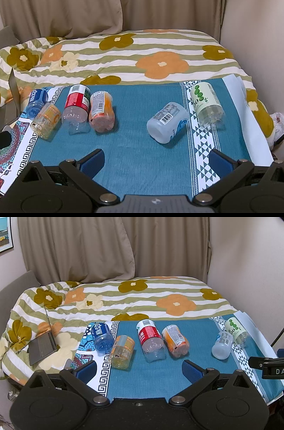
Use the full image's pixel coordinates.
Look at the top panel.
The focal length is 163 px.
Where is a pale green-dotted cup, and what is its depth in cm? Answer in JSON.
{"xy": [206, 105], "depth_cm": 33.3}
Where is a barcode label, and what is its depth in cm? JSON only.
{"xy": [166, 117], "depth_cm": 31.3}
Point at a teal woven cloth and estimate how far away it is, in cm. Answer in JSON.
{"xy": [135, 152], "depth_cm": 32.9}
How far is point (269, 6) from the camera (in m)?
0.588
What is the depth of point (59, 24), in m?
1.226
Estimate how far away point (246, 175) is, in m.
0.071
